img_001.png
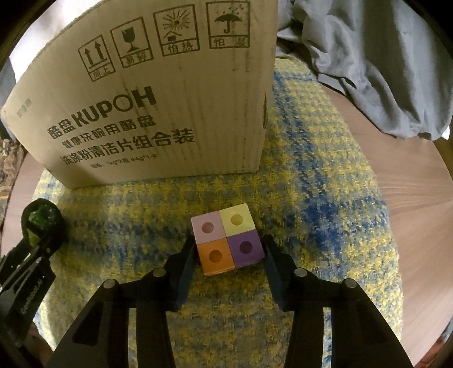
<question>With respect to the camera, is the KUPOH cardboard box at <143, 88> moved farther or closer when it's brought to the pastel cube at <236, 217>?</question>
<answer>farther</answer>
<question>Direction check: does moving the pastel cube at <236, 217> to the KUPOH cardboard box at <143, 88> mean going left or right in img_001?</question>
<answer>left</answer>
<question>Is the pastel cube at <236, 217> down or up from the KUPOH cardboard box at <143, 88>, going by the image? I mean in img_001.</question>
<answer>down</answer>
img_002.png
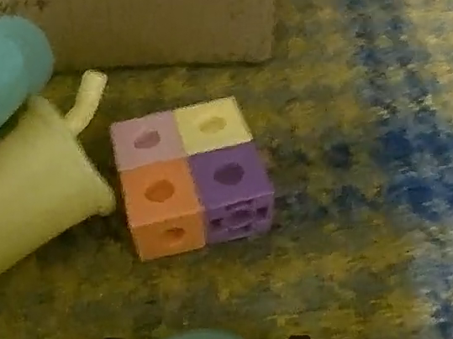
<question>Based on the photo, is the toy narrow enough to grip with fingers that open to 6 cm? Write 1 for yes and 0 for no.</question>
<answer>1</answer>
